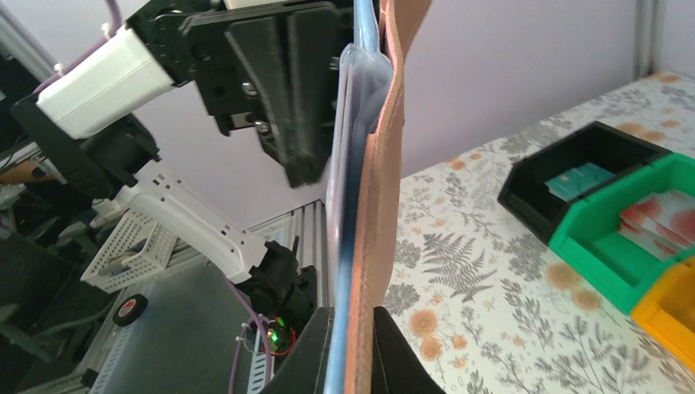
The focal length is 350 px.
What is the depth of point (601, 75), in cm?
70.9
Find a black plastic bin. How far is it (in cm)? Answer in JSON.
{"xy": [602, 148], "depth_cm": 52.3}
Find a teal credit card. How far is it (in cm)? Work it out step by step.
Pixel: (578, 178)
Edge pixels: (552, 194), (601, 168)
Size in the image = sqrt((601 - 552)**2 + (194 - 168)**2) = 55 px
Actual size ~ 8.3 cm
Depth = focal length * actual size / size in the image = 350 * 8.3 / 55 = 52.8 cm
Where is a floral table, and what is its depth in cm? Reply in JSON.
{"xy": [492, 271], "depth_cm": 51.0}
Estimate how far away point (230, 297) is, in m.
0.71
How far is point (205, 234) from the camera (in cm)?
45.3
